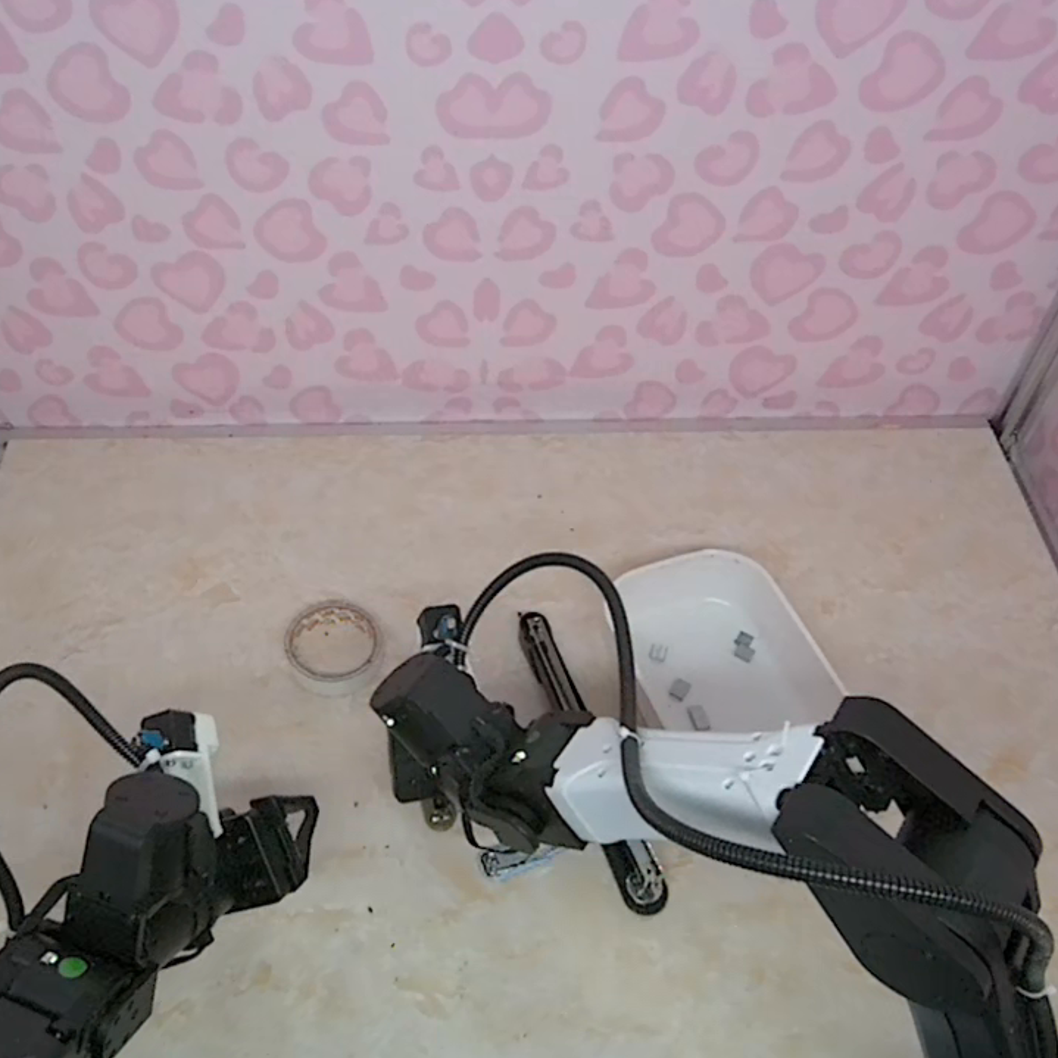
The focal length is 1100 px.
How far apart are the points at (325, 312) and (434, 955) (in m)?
0.640
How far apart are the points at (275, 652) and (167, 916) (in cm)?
37.9
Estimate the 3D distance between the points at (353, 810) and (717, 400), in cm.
62.7
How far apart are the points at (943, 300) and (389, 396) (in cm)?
59.3
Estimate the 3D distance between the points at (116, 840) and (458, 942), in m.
0.348
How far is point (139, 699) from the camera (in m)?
1.033
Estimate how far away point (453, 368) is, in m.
1.210
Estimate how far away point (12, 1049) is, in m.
0.562
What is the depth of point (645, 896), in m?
0.896
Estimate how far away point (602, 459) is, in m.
1.212
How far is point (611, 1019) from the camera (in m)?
0.837
